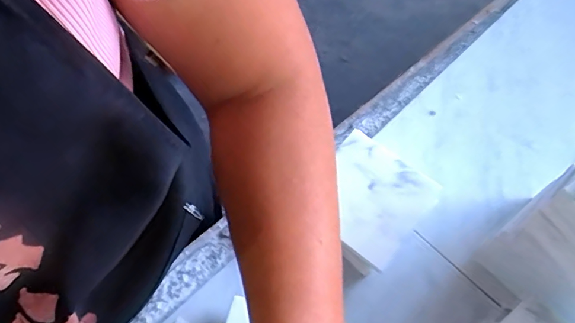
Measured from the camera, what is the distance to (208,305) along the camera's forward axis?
0.41 meters

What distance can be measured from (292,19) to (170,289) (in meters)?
0.28

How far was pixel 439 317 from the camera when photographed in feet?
1.35

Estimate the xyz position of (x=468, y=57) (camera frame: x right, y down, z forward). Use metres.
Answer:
(0.224, -0.129, 0.554)

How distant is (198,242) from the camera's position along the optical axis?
450mm

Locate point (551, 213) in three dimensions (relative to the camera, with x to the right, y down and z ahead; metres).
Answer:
(0.188, 0.037, 0.317)

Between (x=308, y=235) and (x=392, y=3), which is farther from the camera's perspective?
(x=392, y=3)

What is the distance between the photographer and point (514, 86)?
1.750 feet

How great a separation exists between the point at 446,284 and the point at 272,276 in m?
0.24

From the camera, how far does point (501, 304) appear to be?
0.41 meters

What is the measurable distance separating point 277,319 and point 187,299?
0.647 ft

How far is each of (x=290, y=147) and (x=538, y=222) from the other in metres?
0.20

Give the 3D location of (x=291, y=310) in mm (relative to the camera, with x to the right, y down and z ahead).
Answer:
(2, 81, 242)

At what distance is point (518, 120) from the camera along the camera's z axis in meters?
0.51

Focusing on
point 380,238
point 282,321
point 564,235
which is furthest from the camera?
point 380,238

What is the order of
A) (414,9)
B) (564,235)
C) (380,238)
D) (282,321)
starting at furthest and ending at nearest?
(414,9) > (380,238) > (564,235) > (282,321)

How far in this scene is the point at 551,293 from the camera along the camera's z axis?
0.37 m

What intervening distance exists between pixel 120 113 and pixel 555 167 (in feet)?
1.47

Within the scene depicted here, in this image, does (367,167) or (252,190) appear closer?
(252,190)

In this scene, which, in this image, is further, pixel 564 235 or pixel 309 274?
pixel 564 235

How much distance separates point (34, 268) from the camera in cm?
25.2

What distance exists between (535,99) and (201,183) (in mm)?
395

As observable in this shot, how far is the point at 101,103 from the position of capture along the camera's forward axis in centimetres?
19.4
